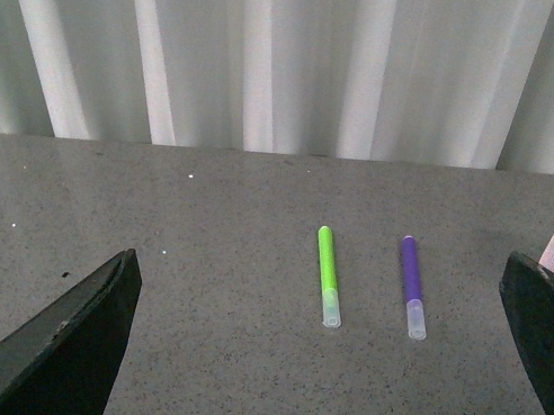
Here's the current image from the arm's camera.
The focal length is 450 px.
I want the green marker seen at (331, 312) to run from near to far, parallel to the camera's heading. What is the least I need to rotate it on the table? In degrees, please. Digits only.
0

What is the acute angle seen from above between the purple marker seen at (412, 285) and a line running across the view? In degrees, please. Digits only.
80

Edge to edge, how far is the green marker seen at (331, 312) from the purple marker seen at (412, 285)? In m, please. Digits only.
0.064

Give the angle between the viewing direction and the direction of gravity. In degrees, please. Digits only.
55

